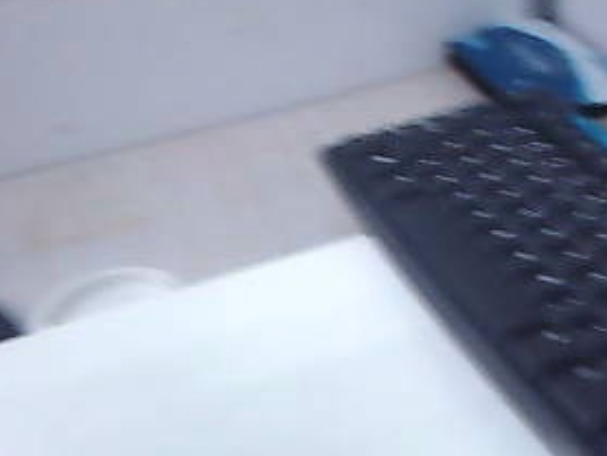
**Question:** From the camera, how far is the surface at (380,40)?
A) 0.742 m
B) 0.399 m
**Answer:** A)

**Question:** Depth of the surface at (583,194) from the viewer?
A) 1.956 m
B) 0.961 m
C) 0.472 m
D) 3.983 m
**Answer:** C)

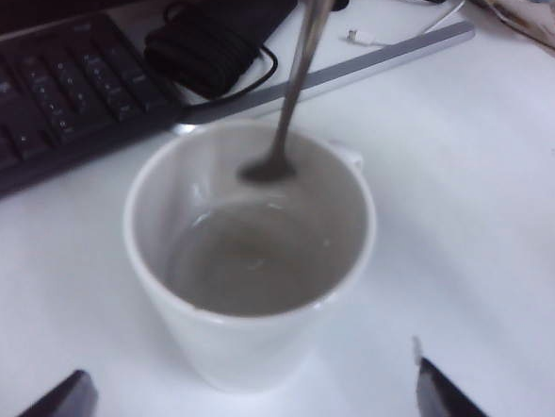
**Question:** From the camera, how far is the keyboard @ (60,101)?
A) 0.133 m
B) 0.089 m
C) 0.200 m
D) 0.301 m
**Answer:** D)

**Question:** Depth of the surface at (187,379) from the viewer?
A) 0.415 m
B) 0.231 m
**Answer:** B)

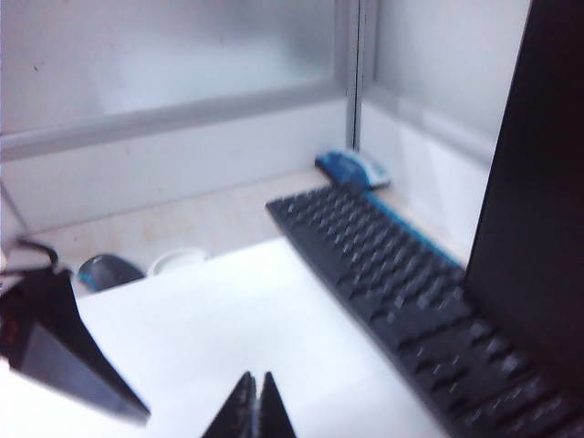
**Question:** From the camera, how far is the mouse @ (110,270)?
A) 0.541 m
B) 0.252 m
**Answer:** A)

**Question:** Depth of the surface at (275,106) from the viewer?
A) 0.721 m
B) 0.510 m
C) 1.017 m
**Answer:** A)

